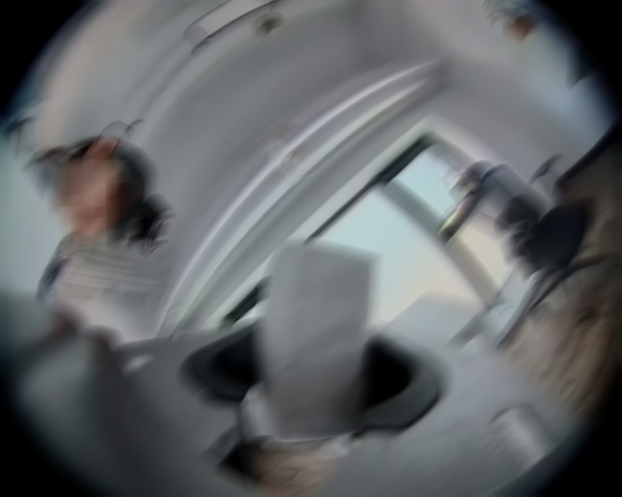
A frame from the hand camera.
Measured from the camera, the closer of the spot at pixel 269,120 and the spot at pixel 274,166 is the spot at pixel 274,166.
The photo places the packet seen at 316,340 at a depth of 7.5 cm.
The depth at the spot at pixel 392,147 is 110.5 cm.
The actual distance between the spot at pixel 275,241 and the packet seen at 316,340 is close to 130.5 cm.
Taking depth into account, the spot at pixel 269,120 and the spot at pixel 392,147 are 146.1 cm apart.
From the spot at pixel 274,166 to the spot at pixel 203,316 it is 200.2 cm.
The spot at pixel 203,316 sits 158.8 cm from the camera.
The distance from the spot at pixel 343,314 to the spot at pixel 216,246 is 136.1 cm.
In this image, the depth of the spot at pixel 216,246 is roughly 114.3 cm.
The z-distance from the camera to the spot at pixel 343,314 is 7.9 cm.
